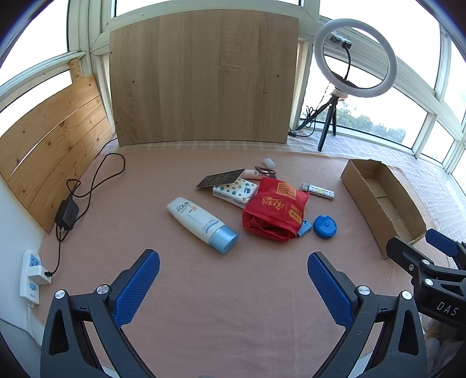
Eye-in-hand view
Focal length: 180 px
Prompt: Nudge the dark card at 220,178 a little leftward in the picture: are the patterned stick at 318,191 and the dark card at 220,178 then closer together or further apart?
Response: Further apart

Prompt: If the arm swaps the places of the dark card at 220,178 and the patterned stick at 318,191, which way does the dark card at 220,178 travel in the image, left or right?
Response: Right

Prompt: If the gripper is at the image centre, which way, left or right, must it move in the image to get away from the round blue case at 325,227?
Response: Left

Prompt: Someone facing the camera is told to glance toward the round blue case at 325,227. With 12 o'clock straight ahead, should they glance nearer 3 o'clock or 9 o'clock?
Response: 9 o'clock

